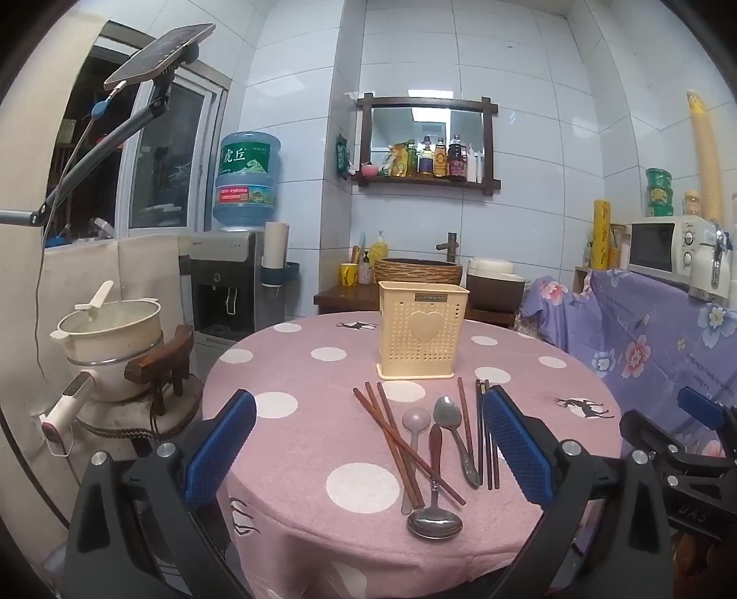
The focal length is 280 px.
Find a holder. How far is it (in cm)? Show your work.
Position in the image: (421, 331)
Opposite edges: (381, 330), (459, 332)
Size in pixels = √((459 - 381)² + (332 - 330)²) = 78 px
True size ≈ 13.0 cm
Distance = focal length × true size / size in pixels = 280 × 13.0 / 78 = 46.7 cm
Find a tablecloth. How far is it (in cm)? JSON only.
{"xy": [322, 382], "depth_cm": 43.8}
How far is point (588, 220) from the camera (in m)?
1.17
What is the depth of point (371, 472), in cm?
25.5
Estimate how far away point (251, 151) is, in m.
0.88
